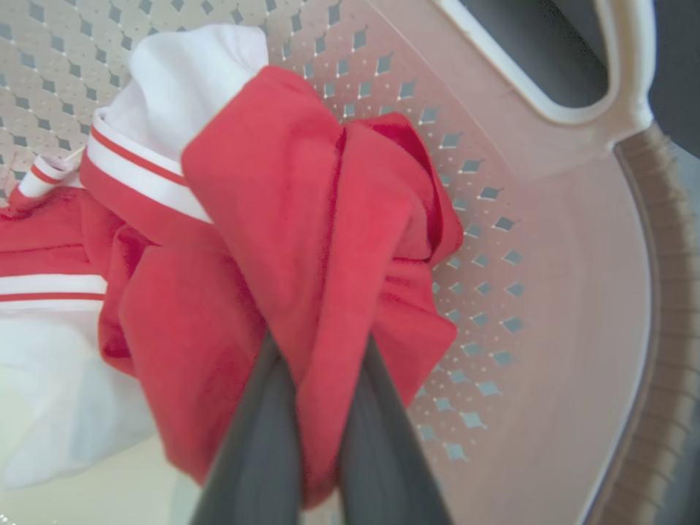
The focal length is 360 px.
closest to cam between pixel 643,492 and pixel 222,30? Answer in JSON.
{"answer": "pixel 643,492"}
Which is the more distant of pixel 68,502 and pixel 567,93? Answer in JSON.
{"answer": "pixel 567,93"}
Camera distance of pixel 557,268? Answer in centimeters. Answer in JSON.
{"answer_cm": 11.7}
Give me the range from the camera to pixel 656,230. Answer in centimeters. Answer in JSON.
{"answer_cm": 9.5}
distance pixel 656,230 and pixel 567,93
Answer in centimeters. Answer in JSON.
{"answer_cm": 24.9}
